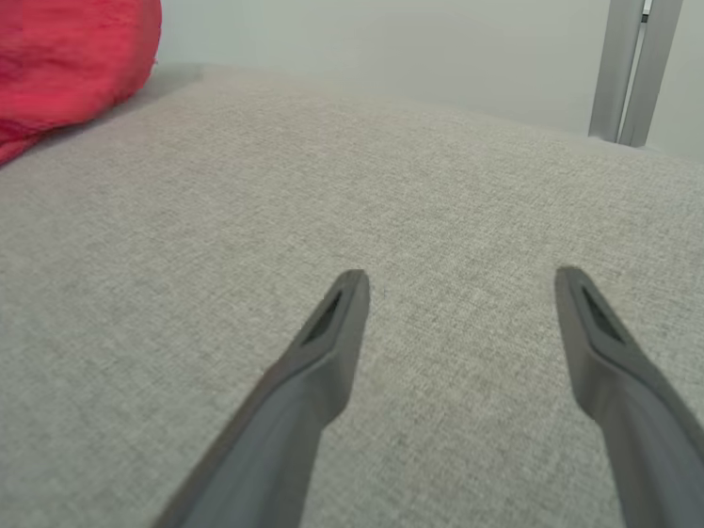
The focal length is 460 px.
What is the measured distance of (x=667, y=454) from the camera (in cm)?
5.7

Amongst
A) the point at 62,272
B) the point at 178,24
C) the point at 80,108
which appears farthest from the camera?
the point at 178,24

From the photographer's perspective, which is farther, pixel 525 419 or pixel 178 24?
pixel 178 24

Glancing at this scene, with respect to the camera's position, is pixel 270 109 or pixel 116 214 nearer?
pixel 116 214

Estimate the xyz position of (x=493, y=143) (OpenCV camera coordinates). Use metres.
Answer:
(0.082, -0.070, 0.258)

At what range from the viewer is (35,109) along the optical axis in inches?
12.06

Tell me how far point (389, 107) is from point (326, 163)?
10.7 cm

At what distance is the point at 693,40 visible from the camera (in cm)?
42.6

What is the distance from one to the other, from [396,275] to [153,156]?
178 mm

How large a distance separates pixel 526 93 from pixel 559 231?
0.485 metres

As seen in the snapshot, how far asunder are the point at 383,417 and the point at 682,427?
0.245 feet

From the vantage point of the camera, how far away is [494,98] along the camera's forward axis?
619mm

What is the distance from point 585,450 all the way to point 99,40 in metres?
0.394

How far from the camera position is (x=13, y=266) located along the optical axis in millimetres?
206

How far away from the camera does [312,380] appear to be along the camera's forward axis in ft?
0.264

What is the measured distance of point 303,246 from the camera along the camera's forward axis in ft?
0.612

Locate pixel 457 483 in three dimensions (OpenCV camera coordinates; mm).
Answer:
(24, 50, 104)

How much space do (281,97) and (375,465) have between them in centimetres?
30.7

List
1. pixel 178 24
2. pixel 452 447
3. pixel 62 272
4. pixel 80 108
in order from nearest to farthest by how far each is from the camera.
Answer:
pixel 452 447
pixel 62 272
pixel 80 108
pixel 178 24

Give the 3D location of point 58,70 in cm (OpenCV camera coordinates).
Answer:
(-18.3, -12.3, 32.1)

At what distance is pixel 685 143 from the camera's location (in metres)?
0.480

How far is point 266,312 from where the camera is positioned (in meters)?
0.160

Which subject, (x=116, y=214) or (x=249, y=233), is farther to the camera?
(x=116, y=214)
